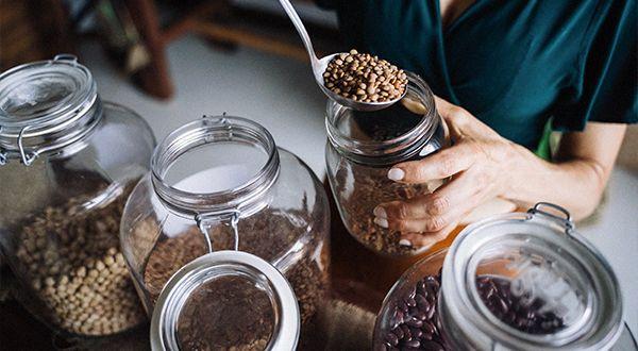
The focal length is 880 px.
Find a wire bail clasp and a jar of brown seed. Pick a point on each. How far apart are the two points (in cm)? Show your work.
Wire bail clasp: at (555, 217), depth ≈ 56.5 cm
Jar of brown seed: at (228, 210), depth ≈ 61.2 cm
Gap in the image plane ≈ 21.6 cm
Depth gap = 61.2 − 56.5 = 4.7 cm
Straight-line distance = √(gap in the image plane² + depth gap²) = √(21.6² + 4.7²) = 22.1 cm
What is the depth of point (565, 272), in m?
0.548
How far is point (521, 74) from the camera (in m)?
0.884
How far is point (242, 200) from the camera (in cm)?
61.5
